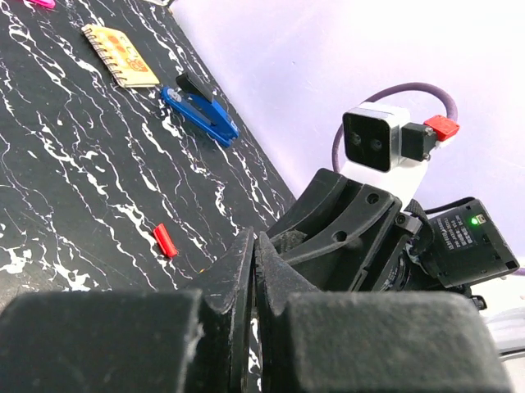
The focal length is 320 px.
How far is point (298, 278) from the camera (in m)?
0.091
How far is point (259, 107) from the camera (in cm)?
74.7
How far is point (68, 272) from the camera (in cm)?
29.4
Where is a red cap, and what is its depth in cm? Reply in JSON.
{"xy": [161, 235], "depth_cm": 38.3}
